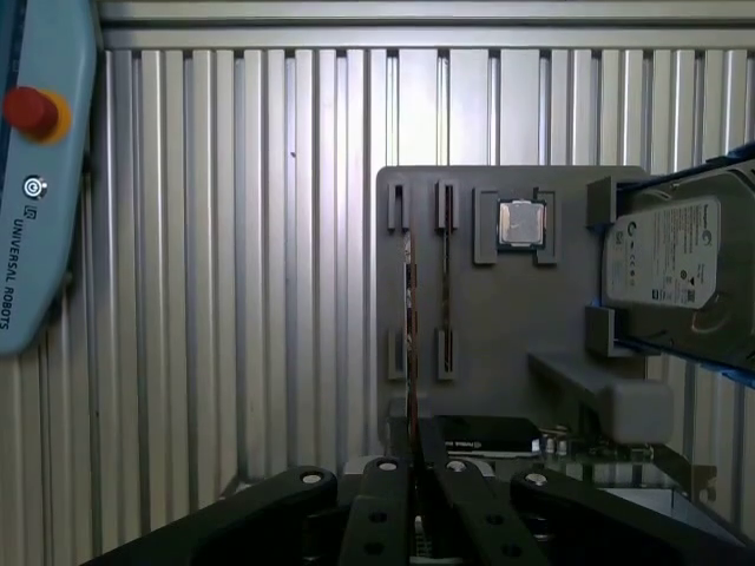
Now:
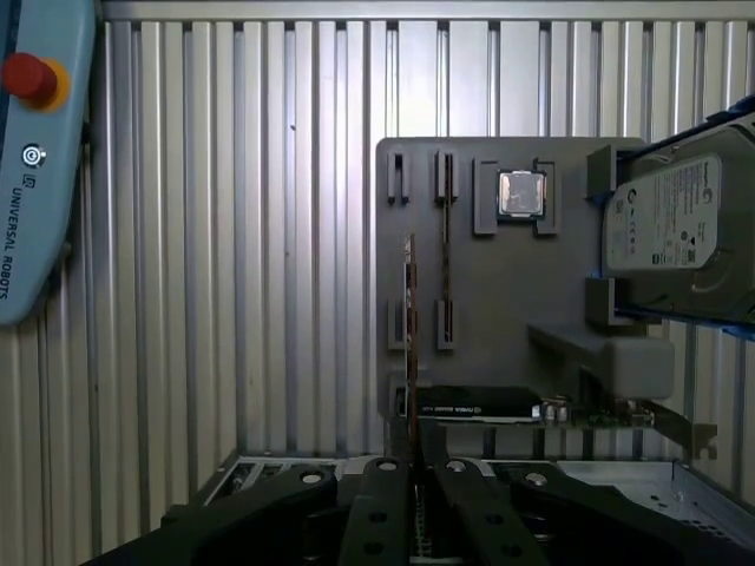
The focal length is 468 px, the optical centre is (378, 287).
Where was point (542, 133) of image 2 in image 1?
[542, 161]
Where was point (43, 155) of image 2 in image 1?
[44, 186]
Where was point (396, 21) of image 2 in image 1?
[397, 49]
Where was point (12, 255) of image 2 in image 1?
[13, 286]
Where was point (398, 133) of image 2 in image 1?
[398, 160]
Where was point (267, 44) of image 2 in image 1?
[267, 71]
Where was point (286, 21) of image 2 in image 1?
[286, 49]
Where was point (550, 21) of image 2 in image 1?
[550, 49]
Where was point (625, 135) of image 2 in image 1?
[625, 163]
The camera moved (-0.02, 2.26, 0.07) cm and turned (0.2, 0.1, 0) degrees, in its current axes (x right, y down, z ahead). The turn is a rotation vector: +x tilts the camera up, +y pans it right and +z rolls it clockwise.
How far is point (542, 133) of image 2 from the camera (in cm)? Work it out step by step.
Match in image 1: (542, 161)
Lens distortion: small
Without the rotation = (542, 161) rotated by (-0.2, -0.1, 0) degrees = (541, 163)
Shift in y = 163 - 133 = 30 px
Pixels from centre = 163 - 287 = -124 px
Depth = (focal length * move down - pixels from centre * move ahead) / shift = (468 * 2.26 - (-124) * 0.07) / 30 = (1057.68 - (-8.68)) / 30 = 1066.36 / 30 = 35.5 cm
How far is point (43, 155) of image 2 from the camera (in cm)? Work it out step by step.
Match in image 1: (44, 186)
Lens distortion: small
Without the rotation = (44, 186) rotated by (-0.2, -0.1, 0) degrees = (43, 188)
Shift in y = 188 - 155 = 33 px
Pixels from centre = 188 - 287 = -99 px
Depth = (focal length * move down - pixels from centre * move ahead) / shift = (468 * 2.26 - (-99) * 0.07) / 33 = (1057.68 - (-6.93)) / 33 = 1064.61 / 33 = 32.3 cm
